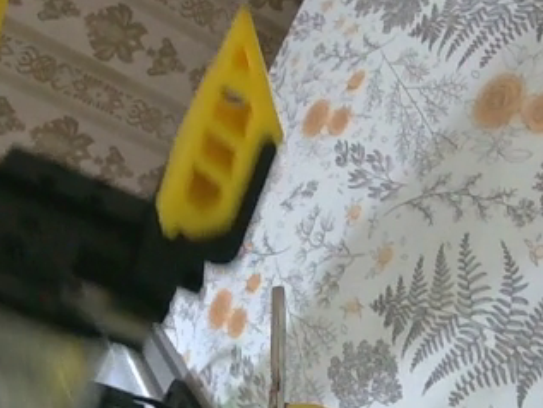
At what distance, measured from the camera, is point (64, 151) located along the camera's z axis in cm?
76.7

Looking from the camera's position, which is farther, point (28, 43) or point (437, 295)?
point (28, 43)

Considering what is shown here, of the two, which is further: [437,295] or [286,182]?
[286,182]

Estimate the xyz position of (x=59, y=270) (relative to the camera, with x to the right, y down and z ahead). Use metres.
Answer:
(-0.056, 0.017, 0.176)

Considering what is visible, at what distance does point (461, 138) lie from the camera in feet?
1.501

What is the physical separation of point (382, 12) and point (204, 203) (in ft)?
1.535

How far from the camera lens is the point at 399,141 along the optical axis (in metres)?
0.512

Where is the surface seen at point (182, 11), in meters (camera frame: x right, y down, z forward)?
(-0.104, -0.225, 0.777)

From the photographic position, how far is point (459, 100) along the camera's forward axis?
1.553 ft

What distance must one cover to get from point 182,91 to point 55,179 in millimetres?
606

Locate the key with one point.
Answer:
(273, 354)

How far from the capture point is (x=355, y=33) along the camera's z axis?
62.9 cm

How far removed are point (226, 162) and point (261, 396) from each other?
0.391 metres

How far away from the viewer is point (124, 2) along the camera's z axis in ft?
2.456

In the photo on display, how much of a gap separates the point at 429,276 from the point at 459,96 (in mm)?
133

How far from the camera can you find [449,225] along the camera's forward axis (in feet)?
1.434

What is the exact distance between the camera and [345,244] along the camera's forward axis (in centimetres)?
52.2
